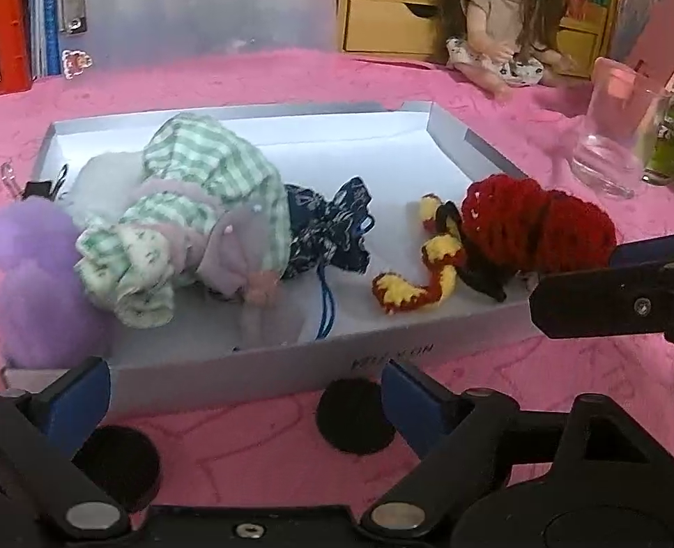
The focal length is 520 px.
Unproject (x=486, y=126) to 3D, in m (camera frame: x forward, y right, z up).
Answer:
(0.490, 0.152, 0.143)

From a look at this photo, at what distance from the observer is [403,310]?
0.24 meters

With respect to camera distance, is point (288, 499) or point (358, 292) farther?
point (358, 292)

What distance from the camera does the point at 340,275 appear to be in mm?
266

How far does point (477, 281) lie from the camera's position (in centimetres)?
26.8

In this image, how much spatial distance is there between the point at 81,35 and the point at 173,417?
17.33 inches

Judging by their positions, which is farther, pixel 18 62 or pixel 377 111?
pixel 18 62

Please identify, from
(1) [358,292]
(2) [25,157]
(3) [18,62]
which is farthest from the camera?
(3) [18,62]

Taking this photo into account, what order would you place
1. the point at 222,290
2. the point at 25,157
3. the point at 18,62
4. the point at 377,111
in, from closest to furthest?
1. the point at 222,290
2. the point at 25,157
3. the point at 377,111
4. the point at 18,62

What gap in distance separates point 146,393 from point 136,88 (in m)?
0.39

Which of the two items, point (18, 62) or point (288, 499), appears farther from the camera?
point (18, 62)

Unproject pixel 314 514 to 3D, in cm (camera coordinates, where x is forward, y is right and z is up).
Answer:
(6.4, -0.2, -3.2)

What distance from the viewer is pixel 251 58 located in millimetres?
548

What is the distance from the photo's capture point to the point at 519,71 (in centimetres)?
61.1

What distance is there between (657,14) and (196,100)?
52.3cm

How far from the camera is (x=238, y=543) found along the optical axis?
0.188 feet

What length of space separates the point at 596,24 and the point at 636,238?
60.6cm

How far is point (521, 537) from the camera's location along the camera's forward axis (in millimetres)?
58

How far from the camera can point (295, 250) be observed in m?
0.24

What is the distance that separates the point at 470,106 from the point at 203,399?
45.1cm

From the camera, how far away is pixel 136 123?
33.1cm

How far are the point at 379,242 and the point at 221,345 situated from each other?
121 mm

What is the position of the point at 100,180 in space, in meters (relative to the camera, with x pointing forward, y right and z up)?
(0.241, -0.119, 0.047)
